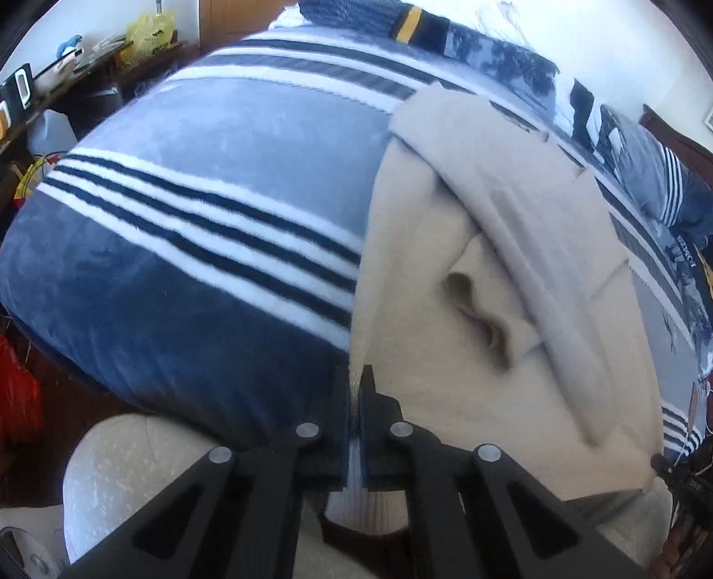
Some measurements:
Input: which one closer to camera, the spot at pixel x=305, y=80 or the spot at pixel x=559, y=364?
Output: the spot at pixel x=559, y=364
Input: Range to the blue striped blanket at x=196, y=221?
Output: about 18.2 cm
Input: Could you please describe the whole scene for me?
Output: A beige knitted garment lies partly folded on a bed with a blue, white and black striped cover, with pillows at the far side. Dark gripper parts reach in from the bottom edge, and a cluttered shelf or table stands at the left. A red bag is partly visible near the floor on the left.
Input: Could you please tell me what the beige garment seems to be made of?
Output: Soft knitted fabric
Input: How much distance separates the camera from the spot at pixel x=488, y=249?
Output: about 21.5 cm
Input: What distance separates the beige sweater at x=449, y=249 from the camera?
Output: about 20.8 cm
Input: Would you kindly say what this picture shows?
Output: The picture shows a beige long-sleeved knitted top being folded on a bed with a striped cover, seen from a camera above a dark gripper.
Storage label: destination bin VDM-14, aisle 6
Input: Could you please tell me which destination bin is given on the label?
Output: The destination bin is VDM-14.
